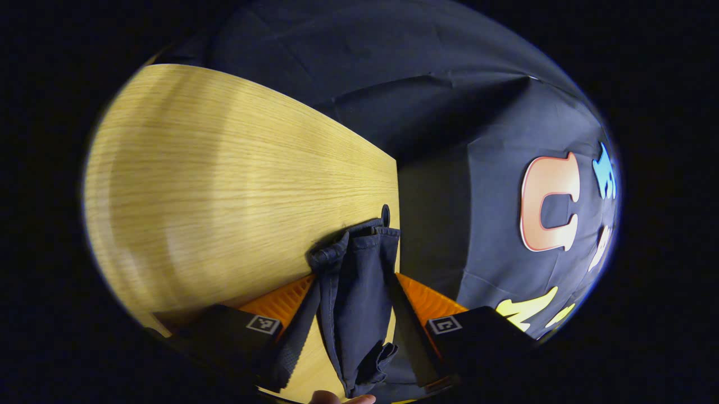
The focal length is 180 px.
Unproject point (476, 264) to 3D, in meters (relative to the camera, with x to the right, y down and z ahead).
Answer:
(0.297, 0.166, 0.360)

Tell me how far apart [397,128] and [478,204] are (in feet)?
0.98

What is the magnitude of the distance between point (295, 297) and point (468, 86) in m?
0.56

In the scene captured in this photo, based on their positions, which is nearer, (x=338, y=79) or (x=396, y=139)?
(x=338, y=79)

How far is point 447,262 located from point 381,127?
440mm

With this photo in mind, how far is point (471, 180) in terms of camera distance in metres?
0.35

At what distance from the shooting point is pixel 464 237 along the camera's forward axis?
1.207ft

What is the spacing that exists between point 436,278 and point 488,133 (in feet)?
1.44

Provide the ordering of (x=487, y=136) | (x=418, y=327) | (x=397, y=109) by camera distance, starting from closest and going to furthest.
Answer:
1. (x=418, y=327)
2. (x=487, y=136)
3. (x=397, y=109)

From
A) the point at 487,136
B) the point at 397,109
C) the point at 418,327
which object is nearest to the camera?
the point at 418,327

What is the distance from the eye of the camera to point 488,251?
0.35 meters

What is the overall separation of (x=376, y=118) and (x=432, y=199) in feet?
0.94

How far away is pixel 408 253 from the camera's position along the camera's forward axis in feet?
1.51

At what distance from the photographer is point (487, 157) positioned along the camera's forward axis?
0.33 meters

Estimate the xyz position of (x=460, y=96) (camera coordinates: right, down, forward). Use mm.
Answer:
(262, -318, 322)

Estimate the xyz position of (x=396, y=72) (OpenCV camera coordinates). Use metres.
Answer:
(0.090, -0.364, 0.308)

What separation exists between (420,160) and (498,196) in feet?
0.73

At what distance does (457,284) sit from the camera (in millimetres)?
382

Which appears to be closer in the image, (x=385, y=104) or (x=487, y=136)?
(x=487, y=136)

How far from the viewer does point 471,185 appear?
0.35 metres

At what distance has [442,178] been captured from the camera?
38.9 centimetres

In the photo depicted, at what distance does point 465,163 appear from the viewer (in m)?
0.35
